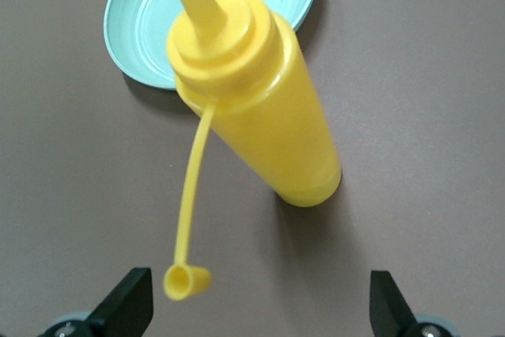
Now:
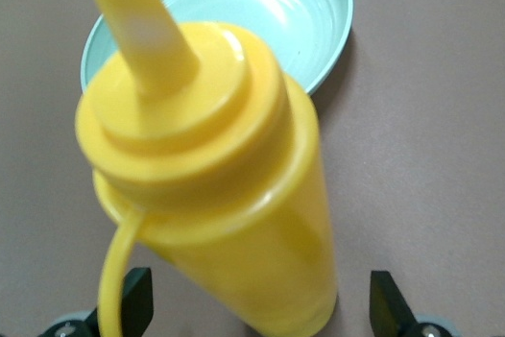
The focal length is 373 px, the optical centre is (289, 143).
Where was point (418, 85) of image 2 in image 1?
[379, 11]
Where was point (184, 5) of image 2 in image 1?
out of view
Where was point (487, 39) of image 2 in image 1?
out of view
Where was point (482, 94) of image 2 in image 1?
[428, 9]
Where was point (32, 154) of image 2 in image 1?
[76, 118]
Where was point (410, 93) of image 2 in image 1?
[373, 17]
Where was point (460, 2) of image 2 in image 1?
out of view
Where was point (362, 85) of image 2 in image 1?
[336, 18]
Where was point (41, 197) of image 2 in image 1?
[94, 148]
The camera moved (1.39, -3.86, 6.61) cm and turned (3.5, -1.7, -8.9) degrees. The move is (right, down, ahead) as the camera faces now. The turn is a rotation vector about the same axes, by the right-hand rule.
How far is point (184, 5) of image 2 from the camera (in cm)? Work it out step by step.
Same point in image 1: out of view, so can't triangulate
Depth: about 30.5 cm
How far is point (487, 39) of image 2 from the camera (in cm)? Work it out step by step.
Same point in image 1: out of view, so can't triangulate
Depth: about 23.6 cm
